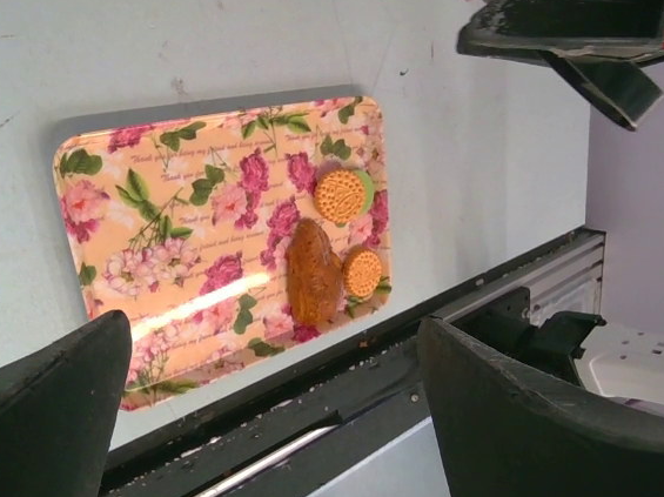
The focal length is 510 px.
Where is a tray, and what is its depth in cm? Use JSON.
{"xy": [185, 192], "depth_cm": 39.3}
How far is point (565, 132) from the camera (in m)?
0.676
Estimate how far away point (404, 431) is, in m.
0.602
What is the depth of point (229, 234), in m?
0.421
